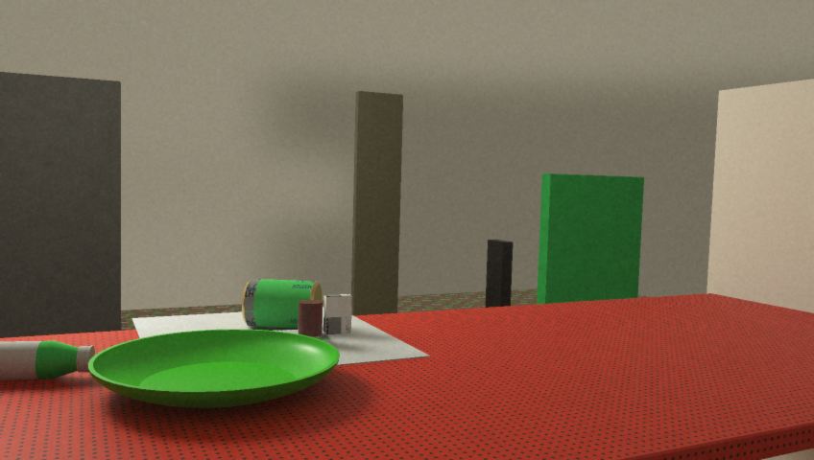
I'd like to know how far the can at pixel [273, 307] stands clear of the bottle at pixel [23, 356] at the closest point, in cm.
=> 26cm.
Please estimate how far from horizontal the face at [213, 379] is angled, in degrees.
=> 0 deg.
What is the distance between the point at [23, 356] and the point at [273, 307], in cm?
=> 36cm.
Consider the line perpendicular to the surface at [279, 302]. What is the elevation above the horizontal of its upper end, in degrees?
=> 14 deg.
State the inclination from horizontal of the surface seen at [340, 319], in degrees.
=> 90 deg.
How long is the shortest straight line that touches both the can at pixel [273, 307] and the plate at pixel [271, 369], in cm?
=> 13cm.
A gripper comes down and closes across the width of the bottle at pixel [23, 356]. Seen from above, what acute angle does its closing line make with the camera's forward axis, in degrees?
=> 11 deg.
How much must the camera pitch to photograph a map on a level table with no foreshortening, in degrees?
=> 86 deg.
